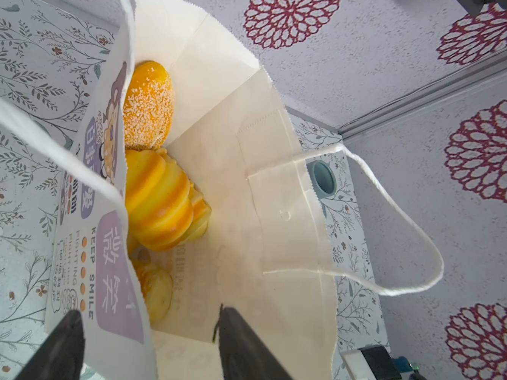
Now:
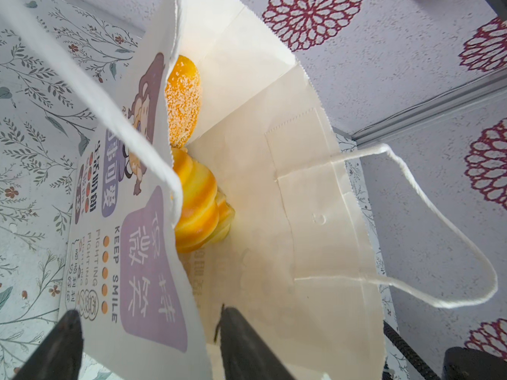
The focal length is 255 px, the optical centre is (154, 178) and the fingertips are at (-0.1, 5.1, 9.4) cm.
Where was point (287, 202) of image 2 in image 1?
[257, 199]
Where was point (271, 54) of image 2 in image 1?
[237, 59]
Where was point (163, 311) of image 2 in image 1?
[128, 307]
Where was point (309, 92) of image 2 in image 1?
[273, 94]
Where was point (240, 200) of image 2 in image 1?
[216, 198]
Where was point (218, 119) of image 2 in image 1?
[194, 120]
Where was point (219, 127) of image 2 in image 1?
[195, 127]
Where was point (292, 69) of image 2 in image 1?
[257, 73]
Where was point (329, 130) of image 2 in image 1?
[292, 130]
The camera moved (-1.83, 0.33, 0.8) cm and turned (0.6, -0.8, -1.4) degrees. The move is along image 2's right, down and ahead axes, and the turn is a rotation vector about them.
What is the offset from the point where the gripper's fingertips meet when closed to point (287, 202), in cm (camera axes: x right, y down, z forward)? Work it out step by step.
In image 1: (257, 199)
Lens distortion: small
Corrected for the turn = (257, 199) rotated by (-0.6, 0.8, 1.4) degrees = (261, 204)
Parallax in x = 261 − 287 = -26 px
Pixels from centre = 261 − 154 = 107 px
Depth = (focal length × move right − pixels from centre × move ahead) / parallax = (255 × (-1.83) − 107 × 0.8) / (-26) = (-466.65 − 85.6) / (-26) = -552.25 / (-26) = 21.2 cm
Right of the camera = (x − centre x) × depth / focal length = (287 − 154) × 21.2 / 255 = 11.1 cm
Down from the camera = (y − centre y) × depth / focal length = (202 − 178) × 21.2 / 255 = 2.0 cm
Offset = (right, down, depth) − fingertips = (11.1, 2.0, 21.2) − (-0.1, 5.1, 9.4) = (11.2, -3.1, 11.8) cm
Between the fingers? no
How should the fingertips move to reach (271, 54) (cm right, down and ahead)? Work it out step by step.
In image 1: (237, 59)
Lens distortion: small
Corrected for the turn = (237, 59) rotated by (-0.6, 0.8, 1.4) degrees = (243, 64)
Parallax in x = 243 − 271 = -28 px
Pixels from centre = 243 − 154 = 89 px
Depth = (focal length × move right − pixels from centre × move ahead) / parallax = (255 × (-1.83) − 89 × 0.8) / (-28) = (-466.65 − 71.2) / (-28) = -537.85 / (-28) = 19.2 cm
Right of the camera ≈ 8.9 cm
Down from the camera ≈ -8.8 cm
Offset = (right, down, depth) − fingertips = (8.9, -8.8, 19.2) − (-0.1, 5.1, 9.4) = (9.0, -13.9, 9.8) cm
Between the fingers? no
